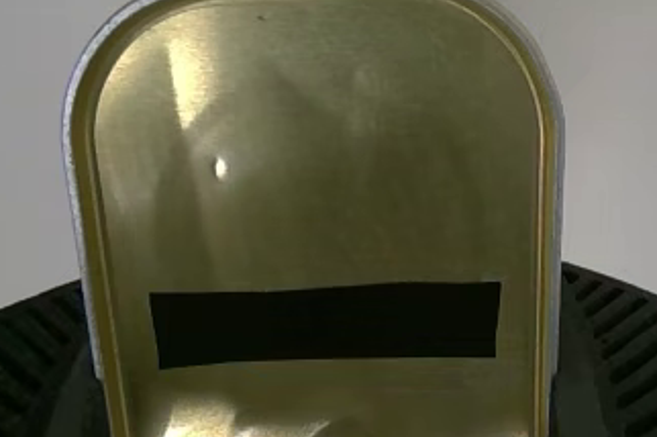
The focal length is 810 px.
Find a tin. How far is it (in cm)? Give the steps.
Position in the image: (313, 162)
Endpoints: (94, 351), (553, 351)
Span in the image = 553 - 94 = 459 px
Actual span ≈ 5.3 cm
Depth = focal length · actual span / span in the image = 810 · 5.3 / 459 = 9.4 cm
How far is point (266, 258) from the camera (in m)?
0.091
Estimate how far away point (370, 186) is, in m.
0.089
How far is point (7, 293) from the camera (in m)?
0.252
